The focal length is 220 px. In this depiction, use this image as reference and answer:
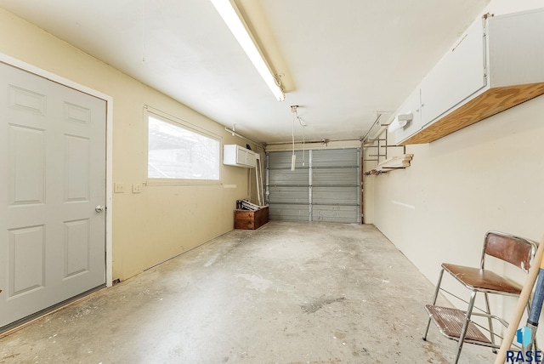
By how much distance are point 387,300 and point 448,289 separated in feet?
2.10

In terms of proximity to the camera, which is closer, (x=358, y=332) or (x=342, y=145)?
(x=358, y=332)

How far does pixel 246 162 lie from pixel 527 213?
5.02 metres

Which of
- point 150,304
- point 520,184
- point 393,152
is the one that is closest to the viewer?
point 520,184

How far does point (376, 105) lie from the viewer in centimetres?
378

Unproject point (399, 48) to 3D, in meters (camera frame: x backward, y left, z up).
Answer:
(-2.19, -1.29, 1.35)

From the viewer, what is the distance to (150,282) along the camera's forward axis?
8.67 feet

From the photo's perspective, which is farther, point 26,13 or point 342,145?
point 342,145

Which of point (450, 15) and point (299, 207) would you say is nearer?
point (450, 15)

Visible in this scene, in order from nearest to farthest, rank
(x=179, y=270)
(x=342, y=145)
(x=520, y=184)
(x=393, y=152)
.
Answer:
(x=520, y=184)
(x=179, y=270)
(x=393, y=152)
(x=342, y=145)

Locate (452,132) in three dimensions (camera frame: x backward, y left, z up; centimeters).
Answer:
(-215, -181, 50)

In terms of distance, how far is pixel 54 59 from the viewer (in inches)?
80.7

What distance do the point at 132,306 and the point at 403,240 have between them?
3.99m

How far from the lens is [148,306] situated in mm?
2127

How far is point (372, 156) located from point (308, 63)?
174 inches

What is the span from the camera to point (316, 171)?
708cm

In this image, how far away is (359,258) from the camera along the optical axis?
3.58m

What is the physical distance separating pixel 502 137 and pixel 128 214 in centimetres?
378

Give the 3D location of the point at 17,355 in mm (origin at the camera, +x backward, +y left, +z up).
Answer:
(-1494, 1769, -1208)

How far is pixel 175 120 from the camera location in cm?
361

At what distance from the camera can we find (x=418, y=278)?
2.75 m

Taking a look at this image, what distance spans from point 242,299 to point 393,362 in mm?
1387

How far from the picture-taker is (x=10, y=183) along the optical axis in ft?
5.82
